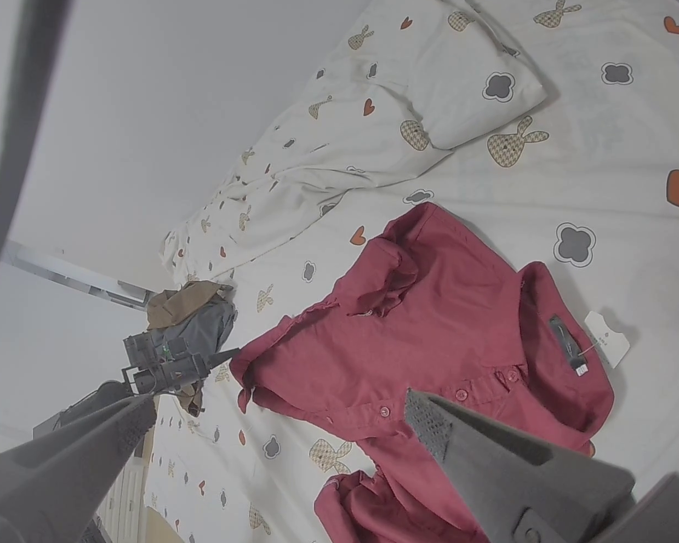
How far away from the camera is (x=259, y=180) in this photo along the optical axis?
0.820 metres

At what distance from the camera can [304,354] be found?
0.459 m

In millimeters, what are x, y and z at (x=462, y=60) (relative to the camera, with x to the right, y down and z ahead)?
(202, -314, 364)

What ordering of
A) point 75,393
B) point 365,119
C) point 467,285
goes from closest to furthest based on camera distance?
1. point 467,285
2. point 365,119
3. point 75,393

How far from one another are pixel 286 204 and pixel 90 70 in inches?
37.67

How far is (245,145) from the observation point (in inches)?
41.97

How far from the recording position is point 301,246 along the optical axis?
2.169 feet

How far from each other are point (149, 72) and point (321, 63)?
0.619 meters

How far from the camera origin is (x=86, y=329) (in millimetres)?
2329

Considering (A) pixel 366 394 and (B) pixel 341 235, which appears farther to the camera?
(B) pixel 341 235

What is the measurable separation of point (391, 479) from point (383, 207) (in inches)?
15.98

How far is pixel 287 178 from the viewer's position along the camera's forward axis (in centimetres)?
61.5

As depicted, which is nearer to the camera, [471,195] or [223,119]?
[471,195]

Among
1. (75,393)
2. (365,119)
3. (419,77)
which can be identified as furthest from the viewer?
(75,393)

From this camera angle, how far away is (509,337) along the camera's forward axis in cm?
26.4

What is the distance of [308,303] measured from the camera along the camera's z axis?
0.570 metres

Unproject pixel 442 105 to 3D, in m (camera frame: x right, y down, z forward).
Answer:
(0.163, -0.244, 0.386)

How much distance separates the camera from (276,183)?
26.18 inches

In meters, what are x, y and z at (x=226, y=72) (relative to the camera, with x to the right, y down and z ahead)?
(-0.364, -0.691, 0.794)

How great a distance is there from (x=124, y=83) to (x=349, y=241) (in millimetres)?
1038

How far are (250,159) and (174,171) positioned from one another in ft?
1.485

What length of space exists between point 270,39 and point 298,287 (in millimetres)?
786

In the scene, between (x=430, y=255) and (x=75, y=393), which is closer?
(x=430, y=255)
